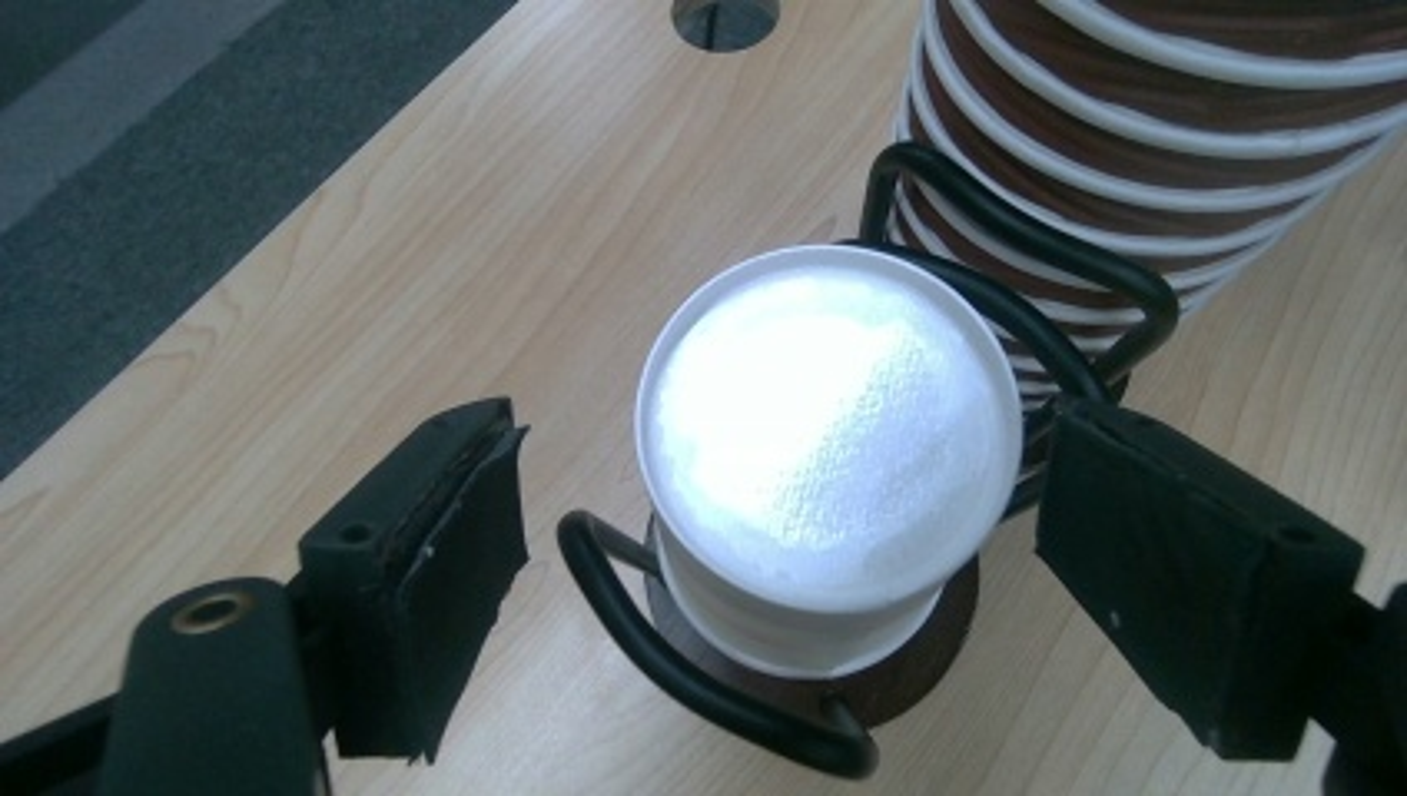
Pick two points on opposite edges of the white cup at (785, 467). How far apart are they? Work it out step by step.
Actual size ≈ 5.5 cm
Edge pixels: (650, 494), (1021, 420)
Size in the image = √((1021 - 650)² + (494 - 420)²) = 378 px
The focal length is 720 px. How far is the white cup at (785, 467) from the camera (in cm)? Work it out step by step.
Depth = focal length · actual size / size in the image = 720 · 5.5 / 378 = 10.5 cm
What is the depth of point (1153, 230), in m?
0.128
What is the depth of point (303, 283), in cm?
29.1
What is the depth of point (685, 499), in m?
0.105
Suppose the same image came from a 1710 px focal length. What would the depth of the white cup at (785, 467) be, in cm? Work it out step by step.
Depth = focal length · actual size / size in the image = 1710 · 5.5 / 378 = 24.9 cm
